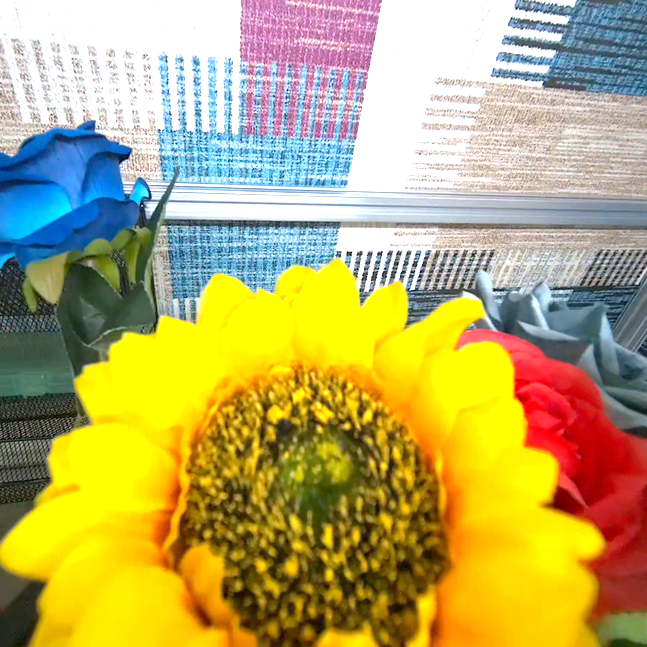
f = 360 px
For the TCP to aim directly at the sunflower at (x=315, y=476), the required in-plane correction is 0.6 centimeters to the right and 2.7 centimeters up.
